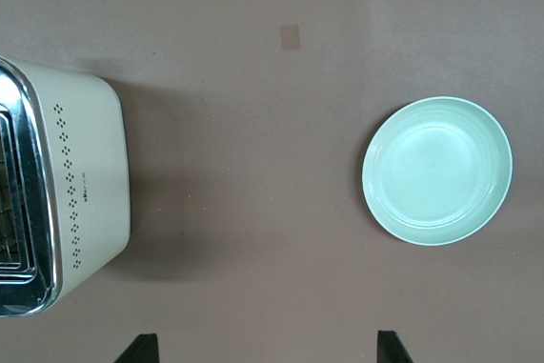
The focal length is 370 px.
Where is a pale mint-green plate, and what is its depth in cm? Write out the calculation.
Pixel: (437, 168)
Endpoints: (363, 171), (511, 171)
Span in the image = 511 - 363 = 148 px
Real span ≈ 19.7 cm
Distance from the camera = focal length · real span / span in the image = 370 · 19.7 / 148 = 49.2 cm
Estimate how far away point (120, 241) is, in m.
0.493
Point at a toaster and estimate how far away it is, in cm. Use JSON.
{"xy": [56, 156], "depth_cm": 34.4}
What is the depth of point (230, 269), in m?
0.543
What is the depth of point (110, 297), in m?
0.554
